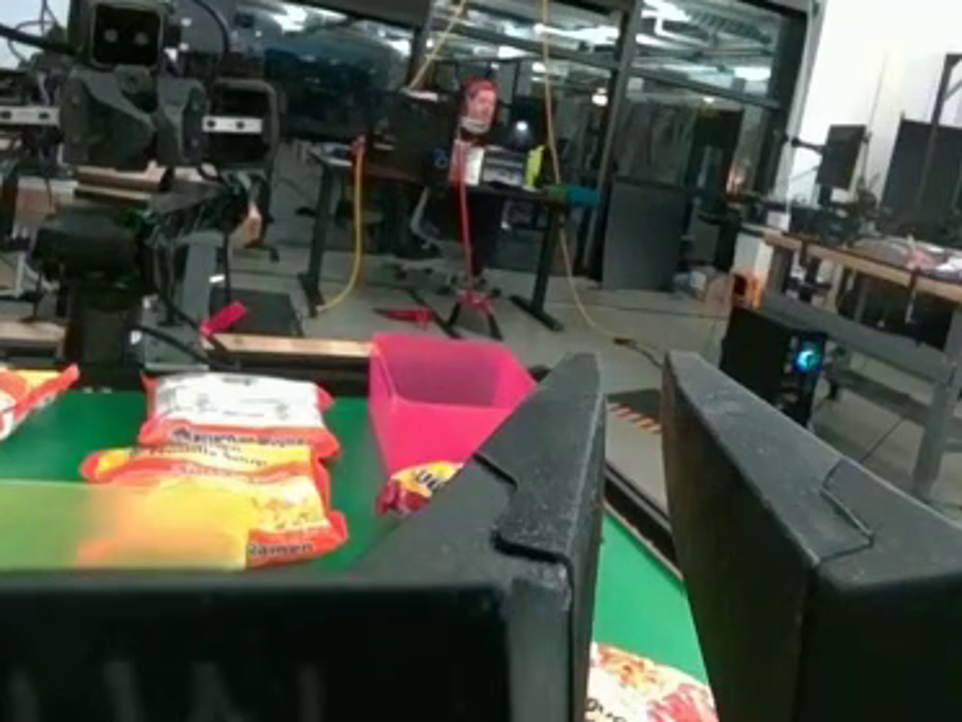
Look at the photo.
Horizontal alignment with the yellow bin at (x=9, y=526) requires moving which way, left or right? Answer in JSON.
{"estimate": "left"}
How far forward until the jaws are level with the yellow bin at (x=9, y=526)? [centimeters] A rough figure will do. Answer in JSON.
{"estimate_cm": 20}
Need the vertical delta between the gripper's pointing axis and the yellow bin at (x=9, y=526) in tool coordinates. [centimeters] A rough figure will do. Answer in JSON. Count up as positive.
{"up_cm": -18}
